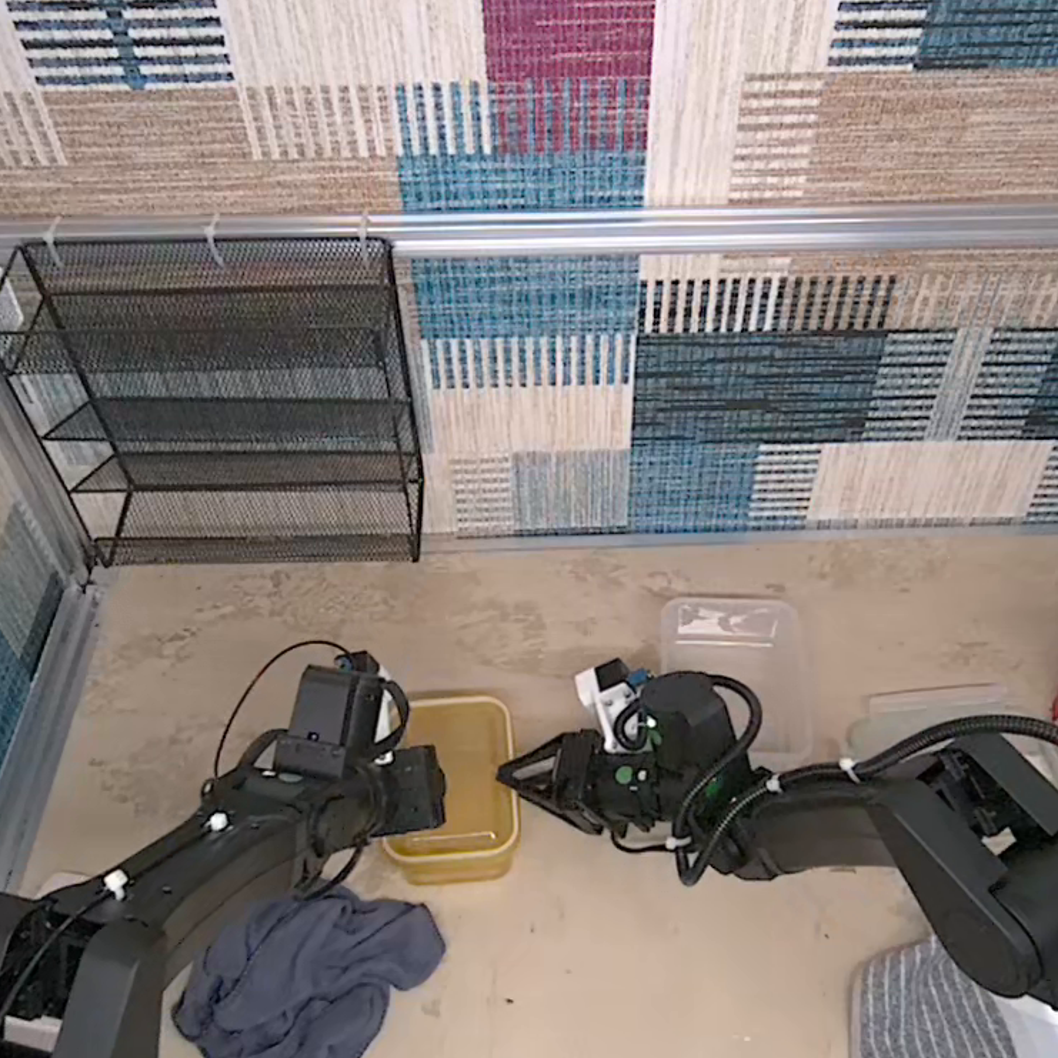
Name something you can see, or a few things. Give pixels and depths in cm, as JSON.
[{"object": "grey striped cloth", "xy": [924, 1035], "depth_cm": 87.0}, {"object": "black wire mesh shelf", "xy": [197, 399], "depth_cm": 111.4}]
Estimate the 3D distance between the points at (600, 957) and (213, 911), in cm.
43.0
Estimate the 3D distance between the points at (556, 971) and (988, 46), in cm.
82.7
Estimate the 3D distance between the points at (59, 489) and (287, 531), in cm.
28.0
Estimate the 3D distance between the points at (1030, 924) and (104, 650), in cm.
94.1
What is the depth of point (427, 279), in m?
1.018
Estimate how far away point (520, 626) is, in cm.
116.0
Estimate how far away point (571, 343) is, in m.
1.079
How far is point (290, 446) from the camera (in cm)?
116.4
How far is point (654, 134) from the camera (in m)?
0.909
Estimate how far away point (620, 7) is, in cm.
83.0
